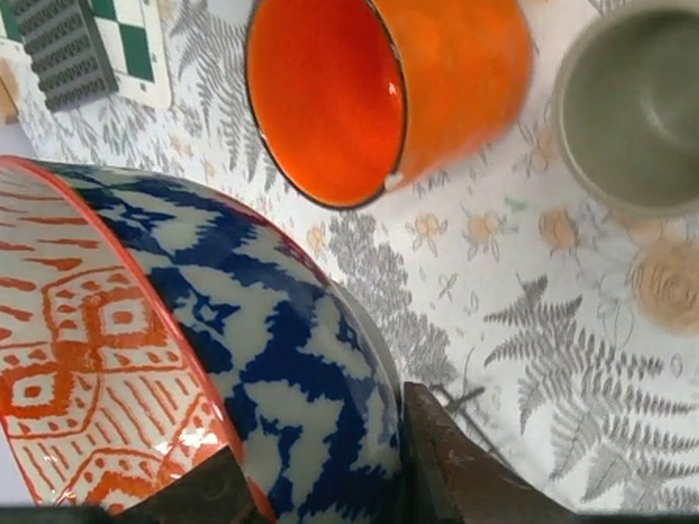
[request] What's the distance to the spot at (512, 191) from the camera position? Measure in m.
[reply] 0.311 m
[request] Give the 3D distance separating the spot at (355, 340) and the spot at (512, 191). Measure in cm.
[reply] 22.9 cm
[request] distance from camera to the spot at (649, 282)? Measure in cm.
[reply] 27.7 cm
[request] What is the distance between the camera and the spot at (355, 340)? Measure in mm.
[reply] 99 mm
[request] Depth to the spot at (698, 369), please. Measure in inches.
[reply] 10.8 in
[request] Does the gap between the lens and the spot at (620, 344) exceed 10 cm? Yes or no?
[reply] Yes
